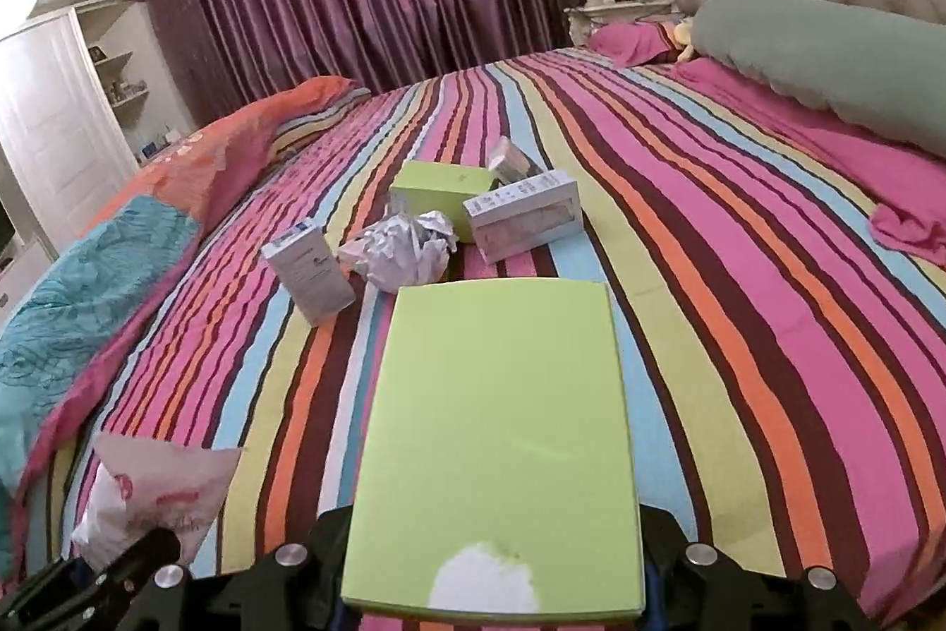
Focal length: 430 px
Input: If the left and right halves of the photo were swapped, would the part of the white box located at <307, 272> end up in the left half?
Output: no
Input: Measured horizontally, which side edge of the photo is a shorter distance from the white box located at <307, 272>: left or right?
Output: left
